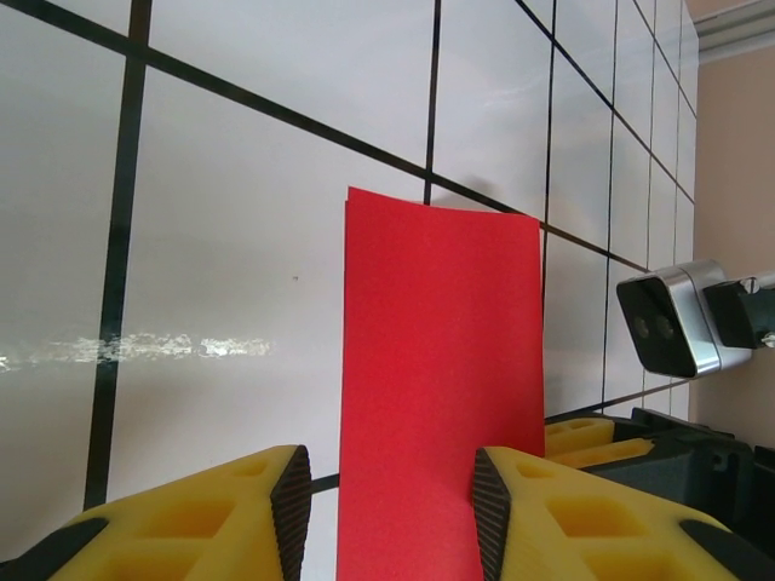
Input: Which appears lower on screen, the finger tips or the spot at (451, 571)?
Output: the spot at (451, 571)
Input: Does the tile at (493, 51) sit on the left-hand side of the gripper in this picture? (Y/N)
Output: N
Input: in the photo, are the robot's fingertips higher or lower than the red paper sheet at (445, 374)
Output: lower
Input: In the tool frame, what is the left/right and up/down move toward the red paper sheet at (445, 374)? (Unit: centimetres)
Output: 1.9 cm to the right, then 2.7 cm down
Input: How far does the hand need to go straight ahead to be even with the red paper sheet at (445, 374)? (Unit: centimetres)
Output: 6.8 cm
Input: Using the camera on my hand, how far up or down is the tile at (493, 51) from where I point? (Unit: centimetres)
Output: 7.5 cm up
